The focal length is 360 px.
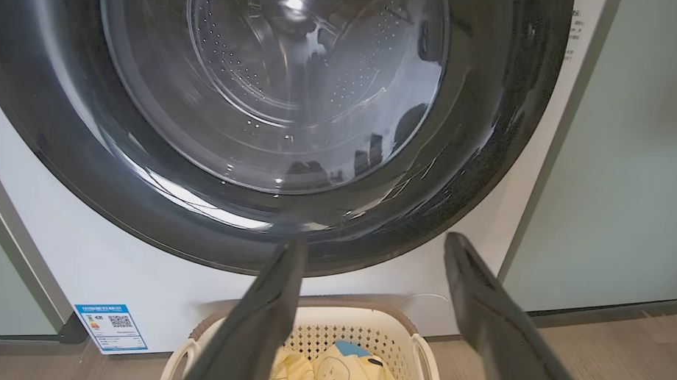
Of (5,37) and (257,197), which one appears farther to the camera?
(257,197)

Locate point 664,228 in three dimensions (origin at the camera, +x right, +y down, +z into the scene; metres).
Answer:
(0.485, 0.059, 0.480)

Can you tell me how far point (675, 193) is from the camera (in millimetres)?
440

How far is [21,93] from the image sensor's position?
1.003 feet

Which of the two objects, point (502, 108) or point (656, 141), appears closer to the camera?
point (502, 108)

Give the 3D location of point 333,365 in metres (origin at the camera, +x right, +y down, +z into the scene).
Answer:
(-0.006, 0.247, 0.506)

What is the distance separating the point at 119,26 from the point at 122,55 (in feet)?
0.078

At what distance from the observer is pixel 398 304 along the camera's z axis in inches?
20.94

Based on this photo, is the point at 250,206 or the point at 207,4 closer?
the point at 207,4

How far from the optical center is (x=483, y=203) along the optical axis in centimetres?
42.5

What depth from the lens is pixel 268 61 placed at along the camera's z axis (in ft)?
1.160

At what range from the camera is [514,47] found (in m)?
0.292

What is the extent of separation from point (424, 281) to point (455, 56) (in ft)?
1.036

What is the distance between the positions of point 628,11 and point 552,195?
0.706ft

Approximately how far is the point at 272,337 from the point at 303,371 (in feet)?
1.665

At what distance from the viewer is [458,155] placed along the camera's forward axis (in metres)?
0.349

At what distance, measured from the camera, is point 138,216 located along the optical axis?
37.8 centimetres

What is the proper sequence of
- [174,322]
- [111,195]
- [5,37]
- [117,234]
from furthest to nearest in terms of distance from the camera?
[174,322], [117,234], [111,195], [5,37]

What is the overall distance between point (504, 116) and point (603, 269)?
381 mm

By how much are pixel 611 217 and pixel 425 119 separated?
327mm

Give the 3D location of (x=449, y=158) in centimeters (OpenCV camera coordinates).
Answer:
(11.1, -3.1, 35.3)

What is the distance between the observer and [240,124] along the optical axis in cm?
38.3

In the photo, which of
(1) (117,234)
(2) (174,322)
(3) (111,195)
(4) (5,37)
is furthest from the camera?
(2) (174,322)
